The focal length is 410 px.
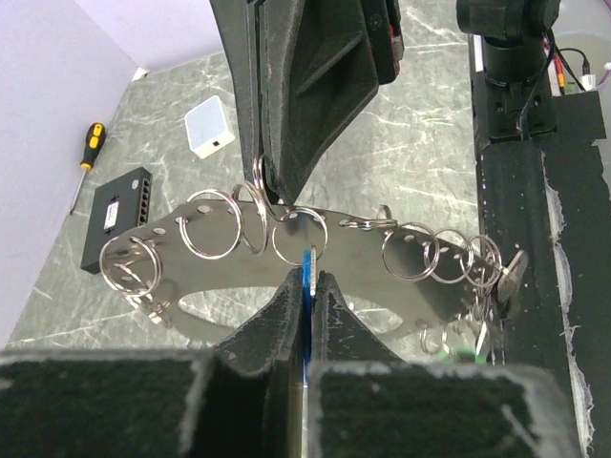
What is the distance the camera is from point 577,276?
13.74 inches

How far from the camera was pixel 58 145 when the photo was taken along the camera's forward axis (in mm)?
771

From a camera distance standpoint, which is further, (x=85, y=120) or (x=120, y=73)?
(x=120, y=73)

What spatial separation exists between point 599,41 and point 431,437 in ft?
1.915

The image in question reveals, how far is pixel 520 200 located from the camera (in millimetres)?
405

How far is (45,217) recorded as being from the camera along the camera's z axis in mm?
740

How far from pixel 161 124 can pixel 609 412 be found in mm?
764

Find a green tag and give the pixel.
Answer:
[452, 355]

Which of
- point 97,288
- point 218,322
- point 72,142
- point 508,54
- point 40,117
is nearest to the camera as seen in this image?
point 508,54

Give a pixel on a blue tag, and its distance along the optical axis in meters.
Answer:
(306,296), 0.116 meters

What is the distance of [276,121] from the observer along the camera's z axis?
0.429 feet

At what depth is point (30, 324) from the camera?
0.663 m

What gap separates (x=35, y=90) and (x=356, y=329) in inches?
33.45

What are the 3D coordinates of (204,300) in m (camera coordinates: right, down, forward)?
(-0.126, 0.090, 0.531)

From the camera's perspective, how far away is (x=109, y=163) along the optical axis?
789 millimetres

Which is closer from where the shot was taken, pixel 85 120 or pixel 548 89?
pixel 548 89

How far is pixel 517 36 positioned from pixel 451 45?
0.610 ft

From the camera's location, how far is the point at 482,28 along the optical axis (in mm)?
396

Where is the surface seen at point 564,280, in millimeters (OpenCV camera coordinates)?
(233, 46, 353)
